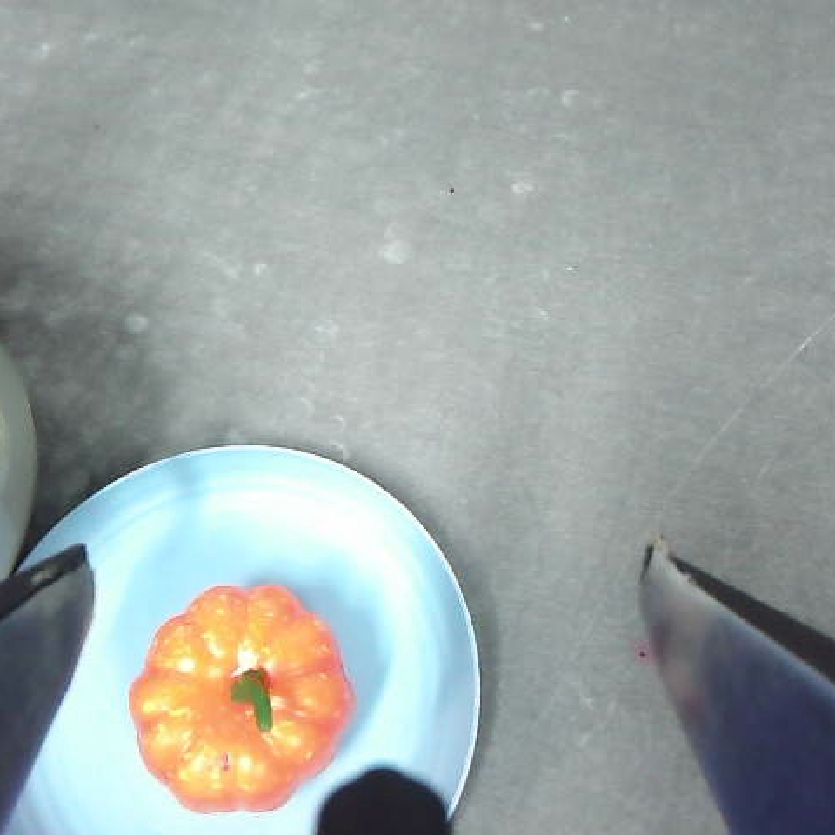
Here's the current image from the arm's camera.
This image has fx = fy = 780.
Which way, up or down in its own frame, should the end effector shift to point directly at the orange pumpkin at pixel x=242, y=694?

Down

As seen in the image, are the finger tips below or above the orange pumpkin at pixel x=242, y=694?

Above

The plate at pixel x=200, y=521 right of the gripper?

Nope

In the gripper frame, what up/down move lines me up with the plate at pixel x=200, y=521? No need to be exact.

Down by 10 cm

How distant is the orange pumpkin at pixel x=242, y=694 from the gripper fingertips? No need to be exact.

About 16 cm

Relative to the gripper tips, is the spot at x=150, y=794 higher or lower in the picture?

Lower

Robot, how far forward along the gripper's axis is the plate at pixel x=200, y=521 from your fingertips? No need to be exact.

About 20 cm

